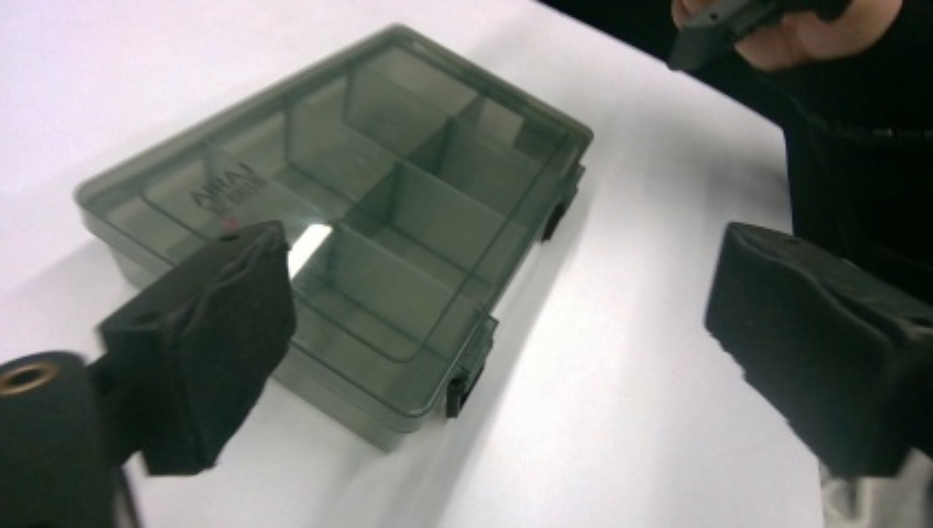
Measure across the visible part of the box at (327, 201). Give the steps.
Physical size ≈ 13.6 cm
Opposite edges: (192, 127), (501, 297)
Size in the image = √((501 - 192)² + (297 - 127)²) = 353 px
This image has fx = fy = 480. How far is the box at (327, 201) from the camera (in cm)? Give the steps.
Distance from the camera = focal length × physical size / size in the image = 480 × 13.6 / 353 = 18.5 cm
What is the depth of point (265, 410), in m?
0.17
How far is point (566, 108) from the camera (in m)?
0.38
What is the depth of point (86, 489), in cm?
4.8
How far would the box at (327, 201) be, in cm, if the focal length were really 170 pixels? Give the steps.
Distance from the camera = focal length × physical size / size in the image = 170 × 13.6 / 353 = 6.5 cm
